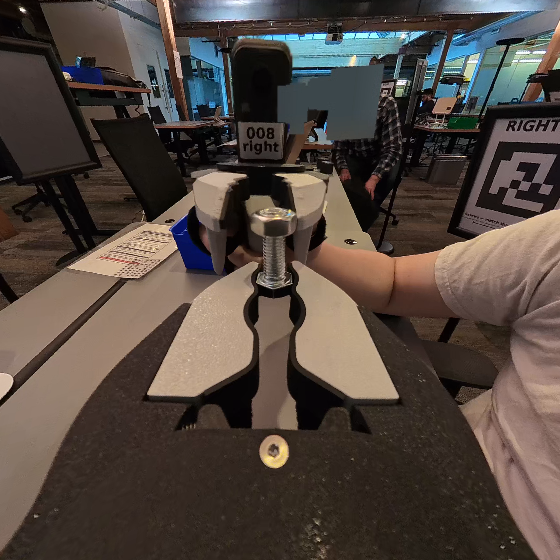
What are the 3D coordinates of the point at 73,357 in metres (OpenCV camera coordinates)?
(-0.314, 0.118, 0.368)

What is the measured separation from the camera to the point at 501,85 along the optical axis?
194.17 inches

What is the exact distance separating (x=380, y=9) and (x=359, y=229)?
5.725 meters

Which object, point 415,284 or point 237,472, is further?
point 415,284

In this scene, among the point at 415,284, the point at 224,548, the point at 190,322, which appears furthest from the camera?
the point at 415,284

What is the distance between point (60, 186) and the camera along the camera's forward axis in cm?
77.1

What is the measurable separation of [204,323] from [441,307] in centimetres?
35.5

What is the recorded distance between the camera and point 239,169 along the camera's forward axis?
18.6cm

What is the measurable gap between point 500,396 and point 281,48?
16.77 inches

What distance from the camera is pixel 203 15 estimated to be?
4.561 m

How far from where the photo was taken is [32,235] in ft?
7.670

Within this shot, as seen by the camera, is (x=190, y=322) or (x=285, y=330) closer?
(x=190, y=322)

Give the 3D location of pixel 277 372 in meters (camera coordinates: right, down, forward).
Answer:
(-0.004, 0.134, 0.356)

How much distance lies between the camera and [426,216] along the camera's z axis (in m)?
2.689

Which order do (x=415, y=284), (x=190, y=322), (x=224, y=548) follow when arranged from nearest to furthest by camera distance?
(x=224, y=548) → (x=190, y=322) → (x=415, y=284)

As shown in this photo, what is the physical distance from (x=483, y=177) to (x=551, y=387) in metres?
0.574

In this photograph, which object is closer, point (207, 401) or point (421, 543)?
point (421, 543)

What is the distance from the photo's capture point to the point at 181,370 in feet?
0.226

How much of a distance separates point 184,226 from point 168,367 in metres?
0.559

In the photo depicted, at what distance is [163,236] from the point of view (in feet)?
2.341

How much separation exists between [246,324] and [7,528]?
34.3 cm

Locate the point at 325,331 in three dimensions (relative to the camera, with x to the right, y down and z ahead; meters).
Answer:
(0.015, 0.017, 0.084)

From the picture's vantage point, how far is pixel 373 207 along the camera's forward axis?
1507 millimetres
